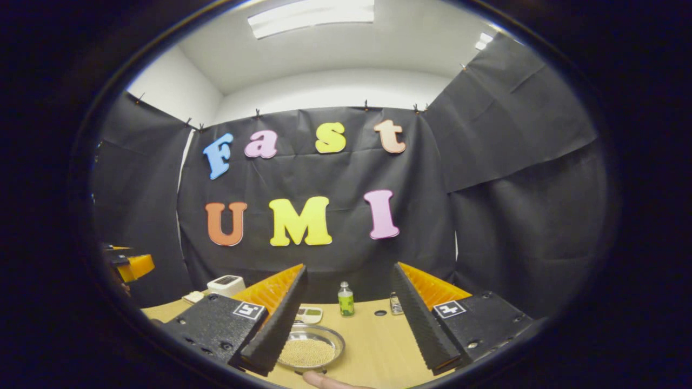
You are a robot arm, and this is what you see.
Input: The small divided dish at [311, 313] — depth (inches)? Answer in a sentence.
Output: The camera sees the small divided dish at [311, 313] at a depth of 24.1 inches.
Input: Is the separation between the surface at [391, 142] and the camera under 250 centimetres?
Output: yes
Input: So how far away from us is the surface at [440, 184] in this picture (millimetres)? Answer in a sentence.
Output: The depth of the surface at [440, 184] is 1006 millimetres.
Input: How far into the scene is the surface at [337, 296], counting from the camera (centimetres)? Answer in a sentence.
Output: The estimated depth of the surface at [337, 296] from the camera is 84.2 centimetres.
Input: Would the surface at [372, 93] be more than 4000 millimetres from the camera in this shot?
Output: no
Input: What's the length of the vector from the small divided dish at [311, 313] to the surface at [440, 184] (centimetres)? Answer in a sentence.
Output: The straight-line distance between the small divided dish at [311, 313] and the surface at [440, 184] is 110.6 centimetres.
